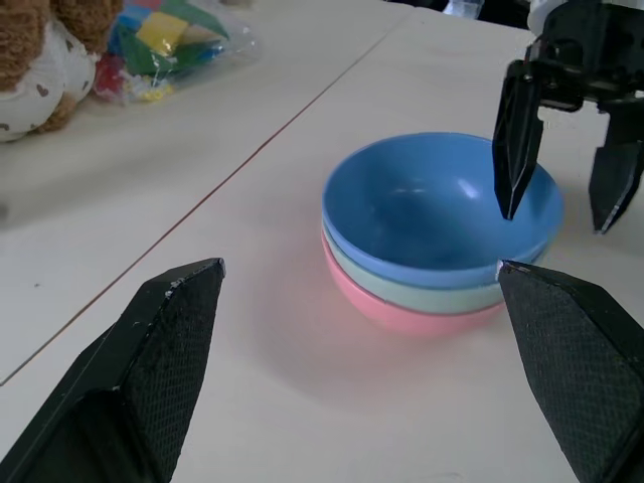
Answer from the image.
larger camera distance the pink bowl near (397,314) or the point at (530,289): pink bowl near (397,314)
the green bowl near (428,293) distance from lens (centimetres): 19.4
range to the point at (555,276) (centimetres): 8.2
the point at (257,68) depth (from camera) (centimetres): 47.2
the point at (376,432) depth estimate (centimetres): 20.1
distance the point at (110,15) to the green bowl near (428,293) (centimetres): 37.1
